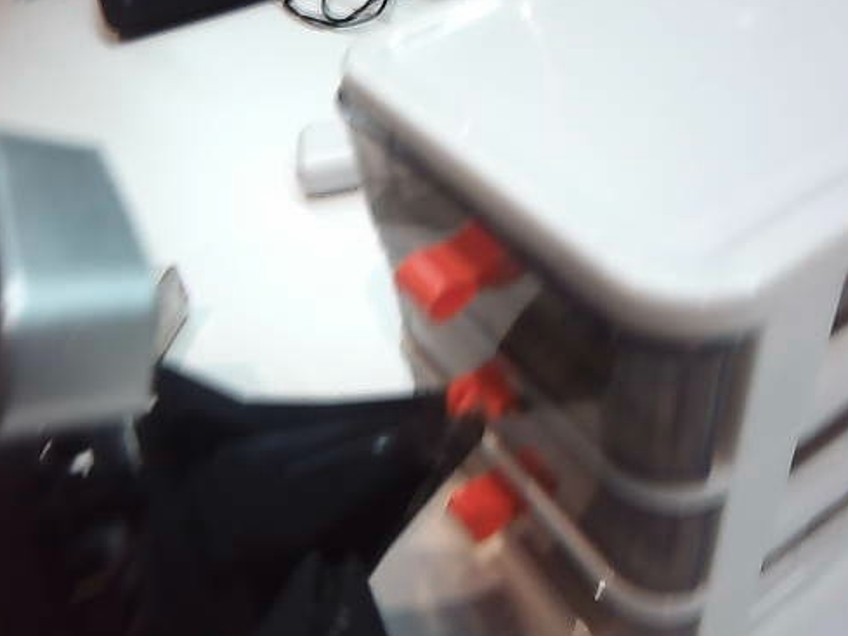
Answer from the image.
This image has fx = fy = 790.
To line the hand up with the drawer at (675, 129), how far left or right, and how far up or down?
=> 62 mm right and 24 mm up
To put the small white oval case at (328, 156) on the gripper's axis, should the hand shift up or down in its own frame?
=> down
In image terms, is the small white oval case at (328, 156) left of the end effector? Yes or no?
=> yes
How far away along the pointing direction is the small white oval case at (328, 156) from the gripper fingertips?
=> 342 mm
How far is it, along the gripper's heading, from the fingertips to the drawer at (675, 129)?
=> 94 mm
